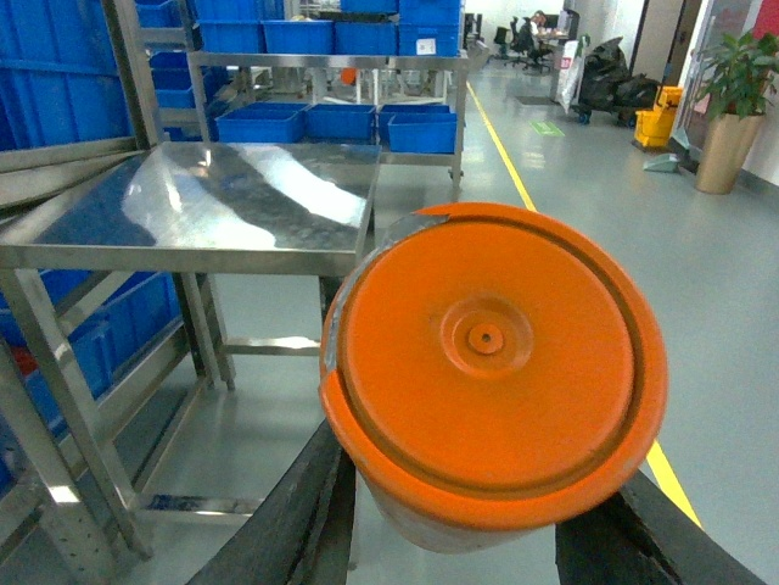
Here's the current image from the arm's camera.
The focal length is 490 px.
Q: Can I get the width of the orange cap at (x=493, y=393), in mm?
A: 44 mm or so.
